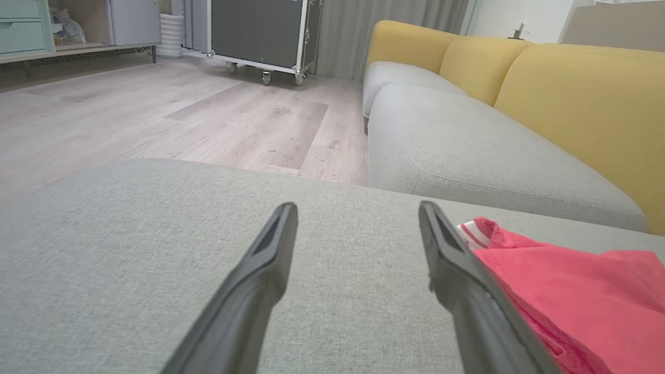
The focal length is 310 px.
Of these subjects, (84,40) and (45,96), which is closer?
(45,96)

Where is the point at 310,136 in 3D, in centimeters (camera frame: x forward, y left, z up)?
(165.6, 11.3, 27.0)

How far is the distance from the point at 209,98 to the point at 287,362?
6.669 ft

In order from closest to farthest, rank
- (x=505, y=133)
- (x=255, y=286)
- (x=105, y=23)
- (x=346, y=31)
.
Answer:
(x=255, y=286)
(x=505, y=133)
(x=105, y=23)
(x=346, y=31)

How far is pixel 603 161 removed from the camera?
0.786 metres

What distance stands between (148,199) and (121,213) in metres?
0.029

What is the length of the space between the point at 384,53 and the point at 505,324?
2805 millimetres

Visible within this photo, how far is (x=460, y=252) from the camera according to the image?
7.9cm

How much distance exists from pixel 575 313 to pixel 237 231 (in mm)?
261

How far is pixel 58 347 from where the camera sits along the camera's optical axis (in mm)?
170

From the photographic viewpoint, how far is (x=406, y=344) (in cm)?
19.3

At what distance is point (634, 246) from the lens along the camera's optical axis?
1.199ft

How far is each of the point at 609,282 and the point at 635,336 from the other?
4.9 cm

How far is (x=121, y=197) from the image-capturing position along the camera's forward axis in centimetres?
31.1

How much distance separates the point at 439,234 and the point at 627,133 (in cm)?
98.6

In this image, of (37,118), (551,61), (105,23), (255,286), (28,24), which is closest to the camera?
(255,286)

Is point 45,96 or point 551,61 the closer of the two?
point 551,61

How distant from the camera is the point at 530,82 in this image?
1.230 m

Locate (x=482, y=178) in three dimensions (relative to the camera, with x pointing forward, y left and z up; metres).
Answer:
(0.586, -0.293, 0.016)

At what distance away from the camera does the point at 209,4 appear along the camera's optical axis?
2.277m

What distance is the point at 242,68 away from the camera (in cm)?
288.7

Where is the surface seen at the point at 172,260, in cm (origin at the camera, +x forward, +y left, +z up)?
(23.6, 11.8, -5.4)

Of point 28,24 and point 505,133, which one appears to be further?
point 28,24
